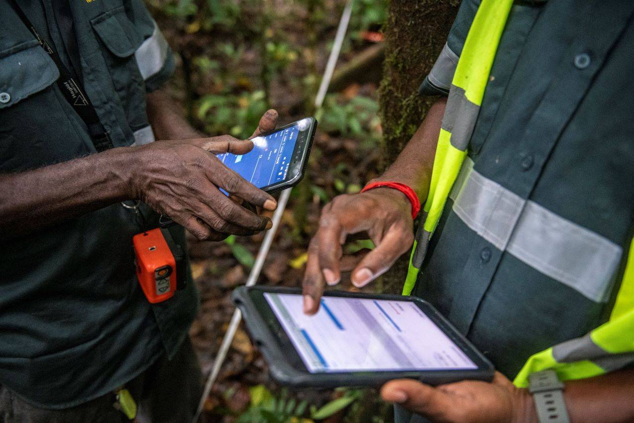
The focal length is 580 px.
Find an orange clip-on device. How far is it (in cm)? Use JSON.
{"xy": [158, 264], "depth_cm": 70.7}
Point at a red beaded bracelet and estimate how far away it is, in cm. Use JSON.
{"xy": [400, 189], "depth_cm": 61.3}
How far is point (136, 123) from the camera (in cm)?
78.8
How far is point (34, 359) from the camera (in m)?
0.68
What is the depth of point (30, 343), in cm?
68.2
